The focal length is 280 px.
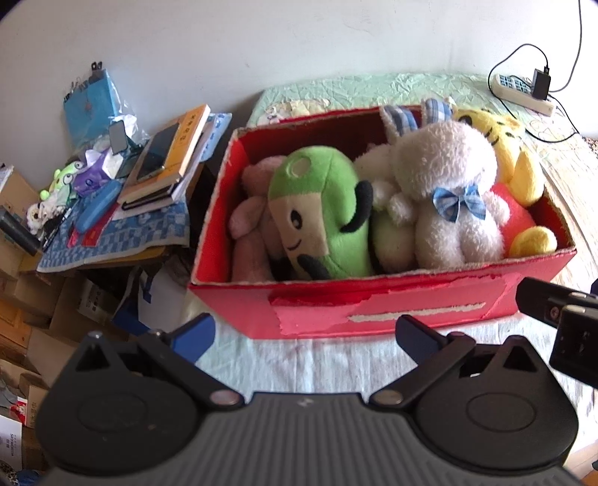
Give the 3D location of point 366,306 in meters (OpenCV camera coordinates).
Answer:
(0.040, 0.041, 0.190)

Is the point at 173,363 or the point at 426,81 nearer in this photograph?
the point at 173,363

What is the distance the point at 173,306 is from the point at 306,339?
2.683ft

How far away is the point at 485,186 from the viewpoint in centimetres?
16.8

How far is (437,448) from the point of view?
0.132 ft

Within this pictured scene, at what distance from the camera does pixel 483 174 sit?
0.156m

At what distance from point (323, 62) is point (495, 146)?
0.542 m

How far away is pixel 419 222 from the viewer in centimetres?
18.1

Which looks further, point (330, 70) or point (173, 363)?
point (330, 70)

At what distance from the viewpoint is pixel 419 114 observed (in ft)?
0.808

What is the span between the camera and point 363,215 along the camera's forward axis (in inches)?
6.73

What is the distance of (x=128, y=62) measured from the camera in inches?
20.12

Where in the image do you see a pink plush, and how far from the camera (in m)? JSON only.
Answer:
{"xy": [254, 221], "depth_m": 0.237}

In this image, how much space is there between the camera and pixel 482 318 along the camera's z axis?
0.232 metres

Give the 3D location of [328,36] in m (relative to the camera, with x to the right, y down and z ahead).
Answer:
(0.046, -0.491, 0.504)

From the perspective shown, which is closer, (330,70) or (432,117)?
(432,117)

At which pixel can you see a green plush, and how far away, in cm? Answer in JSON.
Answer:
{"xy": [321, 209], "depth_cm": 18.4}

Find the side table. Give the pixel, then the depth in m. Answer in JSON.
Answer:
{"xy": [111, 239], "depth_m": 0.449}

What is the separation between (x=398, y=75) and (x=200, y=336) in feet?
2.266

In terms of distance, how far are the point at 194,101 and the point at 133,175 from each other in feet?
1.007
